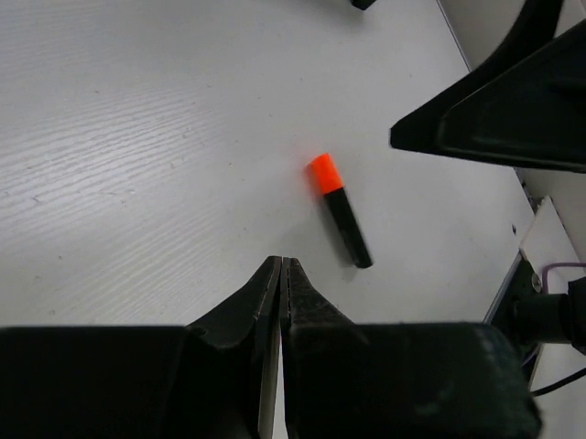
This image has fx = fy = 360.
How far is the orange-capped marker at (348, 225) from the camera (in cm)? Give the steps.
Real size ≈ 10.8 cm
Edge pixels: (318, 156), (367, 267)
Apparent size = √((367 − 318)² + (267 − 156)²) = 121 px
Depth = focal length × real size / apparent size = 360 × 10.8 / 121 = 32.1 cm
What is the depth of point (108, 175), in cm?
22.0
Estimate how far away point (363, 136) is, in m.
0.38
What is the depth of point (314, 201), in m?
0.32
